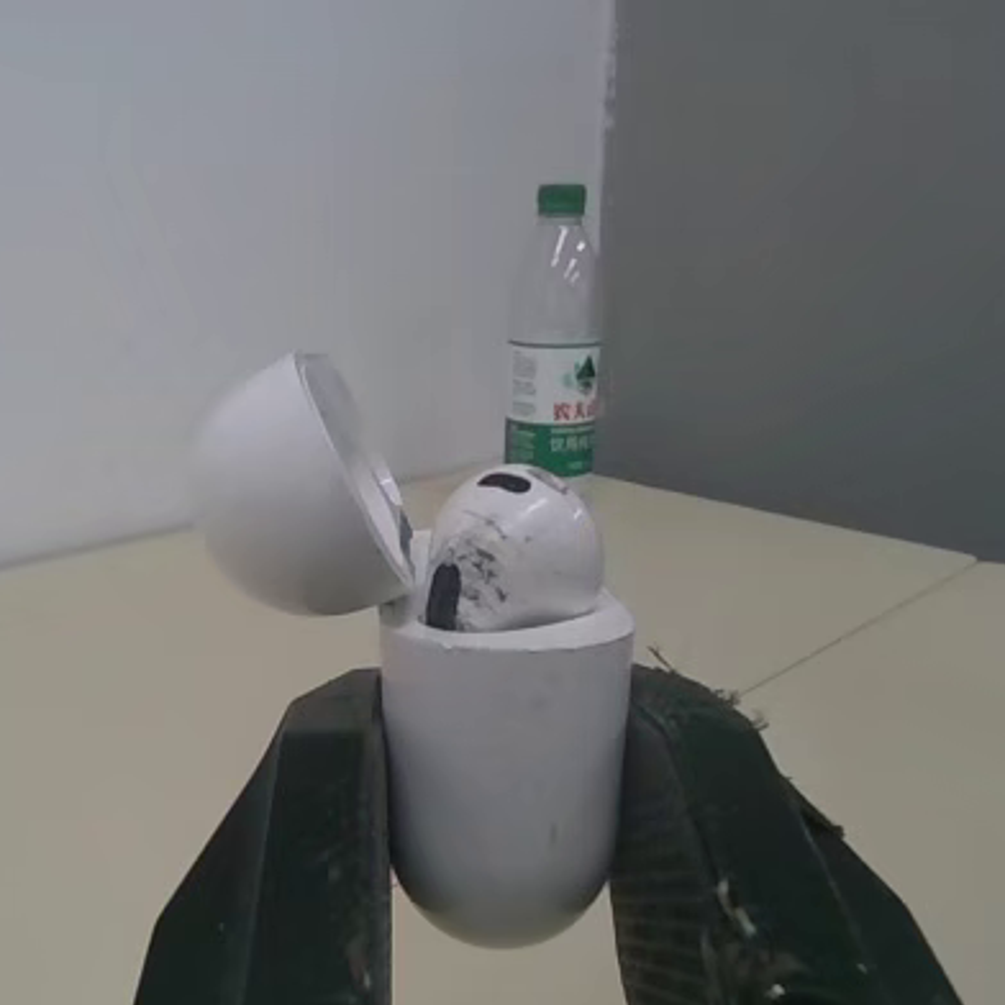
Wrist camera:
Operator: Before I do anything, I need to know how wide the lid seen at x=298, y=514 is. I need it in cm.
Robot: 1.5 centimeters
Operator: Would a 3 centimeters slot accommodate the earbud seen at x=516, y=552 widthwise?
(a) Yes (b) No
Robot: a
